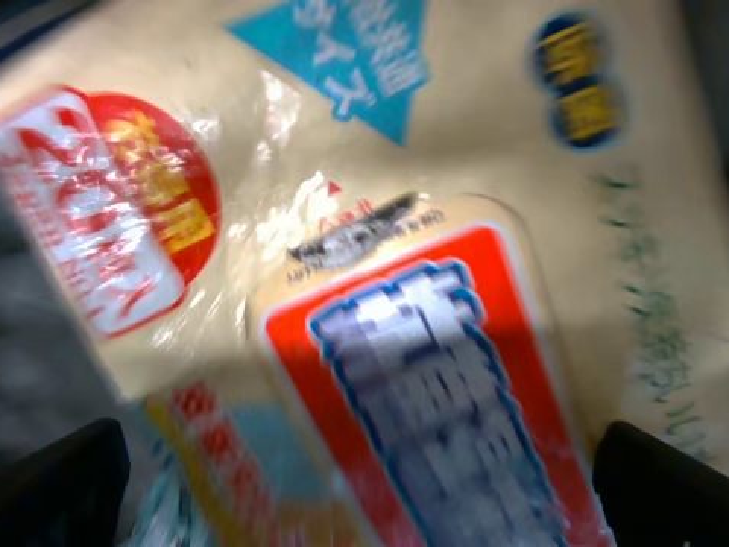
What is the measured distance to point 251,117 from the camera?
0.073m

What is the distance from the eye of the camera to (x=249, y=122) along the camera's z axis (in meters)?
0.073

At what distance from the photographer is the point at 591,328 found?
8.5 cm

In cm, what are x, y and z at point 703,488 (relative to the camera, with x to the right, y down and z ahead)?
(4.6, 2.9, 6.6)

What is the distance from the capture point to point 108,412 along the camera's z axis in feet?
0.482

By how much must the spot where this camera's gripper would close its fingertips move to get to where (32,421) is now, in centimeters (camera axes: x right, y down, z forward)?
(-9.7, 1.1, 5.0)

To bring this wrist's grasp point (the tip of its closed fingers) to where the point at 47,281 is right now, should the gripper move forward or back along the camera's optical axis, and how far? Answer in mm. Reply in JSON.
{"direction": "forward", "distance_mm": 33}

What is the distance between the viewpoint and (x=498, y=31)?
0.071 metres

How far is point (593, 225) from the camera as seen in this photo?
0.261 ft

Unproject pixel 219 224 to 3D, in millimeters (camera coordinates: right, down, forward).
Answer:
(-23, -8, 77)

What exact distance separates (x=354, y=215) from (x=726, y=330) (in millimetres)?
68

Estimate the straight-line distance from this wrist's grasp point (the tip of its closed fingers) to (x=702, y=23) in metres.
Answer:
0.112

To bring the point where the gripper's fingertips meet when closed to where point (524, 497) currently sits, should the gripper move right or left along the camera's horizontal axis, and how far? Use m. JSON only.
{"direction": "right", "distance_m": 0.033}

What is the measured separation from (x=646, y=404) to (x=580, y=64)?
6.1 cm

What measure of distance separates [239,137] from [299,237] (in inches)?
0.69

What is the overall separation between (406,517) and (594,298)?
0.054 metres

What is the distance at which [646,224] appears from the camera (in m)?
0.081

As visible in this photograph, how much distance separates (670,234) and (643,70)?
27 mm

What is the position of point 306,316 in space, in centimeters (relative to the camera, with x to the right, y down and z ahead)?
(-1.0, 0.7, 8.2)

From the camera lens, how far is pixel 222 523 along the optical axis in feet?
0.302

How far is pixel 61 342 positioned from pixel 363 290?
0.337 feet

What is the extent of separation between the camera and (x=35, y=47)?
0.076 meters
